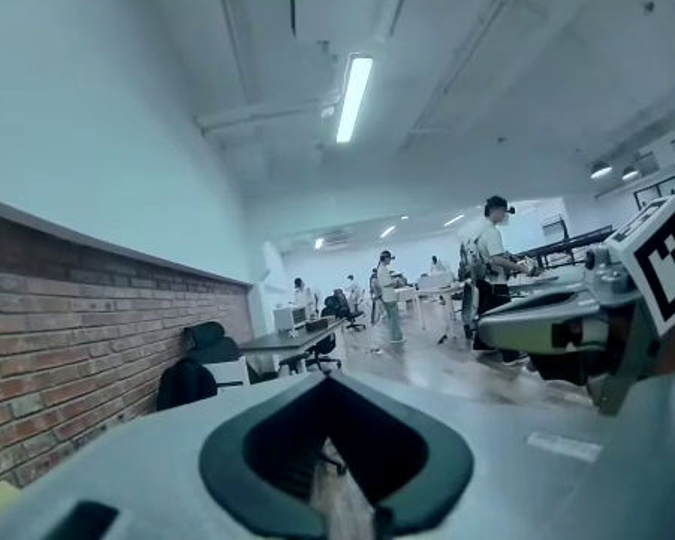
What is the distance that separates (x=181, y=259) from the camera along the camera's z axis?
1.185 meters

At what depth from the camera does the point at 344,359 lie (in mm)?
3384

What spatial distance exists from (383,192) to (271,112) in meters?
2.266

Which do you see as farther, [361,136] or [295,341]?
[361,136]

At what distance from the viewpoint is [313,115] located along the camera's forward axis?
1.901m

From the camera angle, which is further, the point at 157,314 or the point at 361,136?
the point at 361,136

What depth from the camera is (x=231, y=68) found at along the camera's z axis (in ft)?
4.617

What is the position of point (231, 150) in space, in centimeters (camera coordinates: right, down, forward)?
(-131.5, -151.1, 244.3)

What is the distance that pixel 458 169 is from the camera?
147.79 inches

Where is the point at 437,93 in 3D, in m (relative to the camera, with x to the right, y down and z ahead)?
(1.393, -2.354, 2.458)

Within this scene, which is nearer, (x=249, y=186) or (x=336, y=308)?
(x=336, y=308)

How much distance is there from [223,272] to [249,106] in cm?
149.1

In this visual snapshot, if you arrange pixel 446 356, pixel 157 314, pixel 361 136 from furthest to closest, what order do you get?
pixel 361 136, pixel 446 356, pixel 157 314

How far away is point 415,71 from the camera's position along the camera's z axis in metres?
2.088

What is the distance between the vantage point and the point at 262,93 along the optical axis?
1.967 meters

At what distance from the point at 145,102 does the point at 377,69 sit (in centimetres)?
235.8

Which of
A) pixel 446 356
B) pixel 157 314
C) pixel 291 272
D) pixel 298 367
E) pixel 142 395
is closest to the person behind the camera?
pixel 142 395

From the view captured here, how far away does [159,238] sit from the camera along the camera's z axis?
97.2cm

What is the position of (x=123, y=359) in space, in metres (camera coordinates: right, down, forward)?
(-0.905, 0.397, 0.693)

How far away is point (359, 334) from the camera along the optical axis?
197.85 inches

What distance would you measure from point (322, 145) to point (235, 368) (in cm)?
263.6

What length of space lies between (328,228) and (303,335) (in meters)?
1.921

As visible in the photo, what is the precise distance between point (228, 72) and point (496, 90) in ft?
12.081
